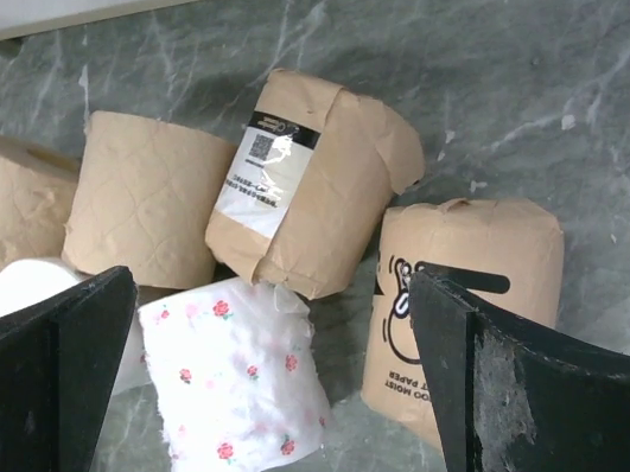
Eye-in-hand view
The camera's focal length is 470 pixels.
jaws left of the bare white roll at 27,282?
no
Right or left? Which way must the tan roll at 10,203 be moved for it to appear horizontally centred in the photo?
right
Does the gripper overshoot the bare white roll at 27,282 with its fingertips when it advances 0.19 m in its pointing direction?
yes
